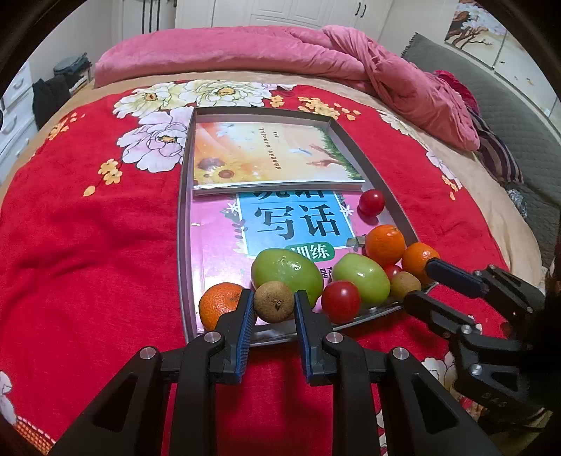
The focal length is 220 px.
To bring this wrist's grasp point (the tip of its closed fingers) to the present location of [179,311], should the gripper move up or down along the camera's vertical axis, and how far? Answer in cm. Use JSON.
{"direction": "down", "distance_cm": 1.9}

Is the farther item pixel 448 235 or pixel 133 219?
pixel 448 235

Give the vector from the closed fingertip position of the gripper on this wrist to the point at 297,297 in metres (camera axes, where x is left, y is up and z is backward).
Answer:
(-0.012, 0.004, 0.020)

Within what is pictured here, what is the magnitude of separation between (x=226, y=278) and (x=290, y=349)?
0.074 m

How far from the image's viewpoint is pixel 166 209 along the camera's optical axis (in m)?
0.186

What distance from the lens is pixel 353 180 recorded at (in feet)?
0.811

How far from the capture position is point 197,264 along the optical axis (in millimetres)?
167

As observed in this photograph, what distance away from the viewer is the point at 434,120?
488 millimetres

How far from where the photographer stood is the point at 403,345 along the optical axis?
164mm

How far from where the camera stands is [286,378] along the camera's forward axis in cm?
13.5

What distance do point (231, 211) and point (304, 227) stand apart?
0.071 m

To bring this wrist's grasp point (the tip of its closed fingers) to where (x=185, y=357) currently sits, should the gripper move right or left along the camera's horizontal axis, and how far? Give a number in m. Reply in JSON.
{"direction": "left", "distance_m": 0.032}

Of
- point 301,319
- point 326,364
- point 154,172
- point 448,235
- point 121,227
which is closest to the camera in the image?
point 326,364

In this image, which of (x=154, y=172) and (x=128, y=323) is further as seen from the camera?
(x=154, y=172)

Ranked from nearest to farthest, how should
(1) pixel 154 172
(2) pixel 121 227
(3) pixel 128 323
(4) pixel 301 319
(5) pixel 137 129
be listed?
(4) pixel 301 319
(3) pixel 128 323
(2) pixel 121 227
(1) pixel 154 172
(5) pixel 137 129

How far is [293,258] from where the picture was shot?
0.477ft

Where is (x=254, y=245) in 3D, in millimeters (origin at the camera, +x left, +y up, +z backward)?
(19, -5, -187)

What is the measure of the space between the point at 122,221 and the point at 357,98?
654 millimetres

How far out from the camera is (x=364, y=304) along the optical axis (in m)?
0.151

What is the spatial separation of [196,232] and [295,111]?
0.252m

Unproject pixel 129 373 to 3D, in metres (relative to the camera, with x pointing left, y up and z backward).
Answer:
(0.051, -0.047, -0.052)

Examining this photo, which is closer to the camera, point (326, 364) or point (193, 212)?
point (326, 364)

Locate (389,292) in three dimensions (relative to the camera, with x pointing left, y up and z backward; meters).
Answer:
(-0.090, -0.042, -0.152)

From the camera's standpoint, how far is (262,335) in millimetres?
147

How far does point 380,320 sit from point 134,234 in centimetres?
24.0

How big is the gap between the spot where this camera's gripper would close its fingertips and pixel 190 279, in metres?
0.070

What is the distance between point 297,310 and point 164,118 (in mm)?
328
